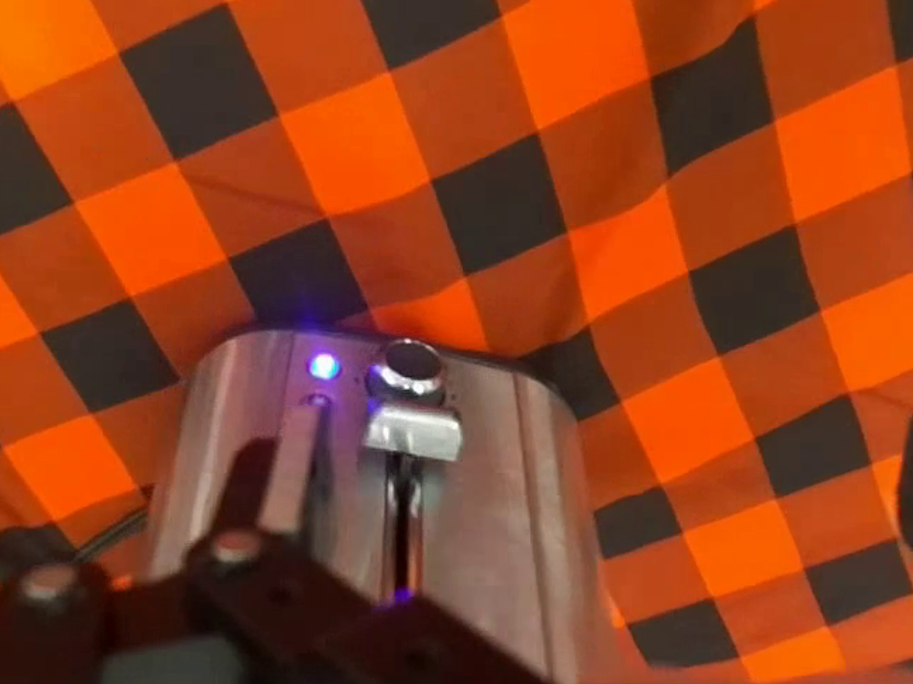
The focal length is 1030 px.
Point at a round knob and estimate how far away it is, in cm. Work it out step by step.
Position in the image: (408, 363)
Edge pixels: (372, 365), (443, 374)
Size in pixels = √((443 - 372)² + (374 - 365)²) = 72 px
Actual size ≈ 2.3 cm
Distance = focal length × actual size / size in pixels = 1030 × 2.3 / 72 = 32.9 cm
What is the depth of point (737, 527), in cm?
43.4
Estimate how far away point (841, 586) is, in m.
0.453
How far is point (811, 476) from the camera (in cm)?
42.0
